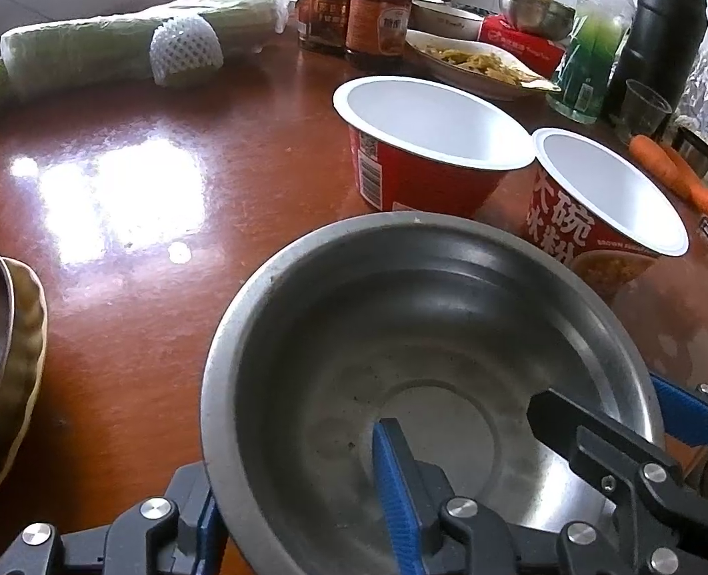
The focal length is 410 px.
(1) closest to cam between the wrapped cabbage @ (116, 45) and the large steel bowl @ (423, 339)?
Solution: large steel bowl
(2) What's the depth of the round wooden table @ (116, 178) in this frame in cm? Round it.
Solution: 22
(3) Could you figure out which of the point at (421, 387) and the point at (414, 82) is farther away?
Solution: point at (414, 82)
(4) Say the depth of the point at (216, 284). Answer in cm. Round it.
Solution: 17
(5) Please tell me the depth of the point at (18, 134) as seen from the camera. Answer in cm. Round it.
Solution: 25
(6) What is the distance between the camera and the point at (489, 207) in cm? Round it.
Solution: 24
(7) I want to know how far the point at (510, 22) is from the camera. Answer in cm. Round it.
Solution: 45
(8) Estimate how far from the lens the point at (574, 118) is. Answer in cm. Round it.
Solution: 41
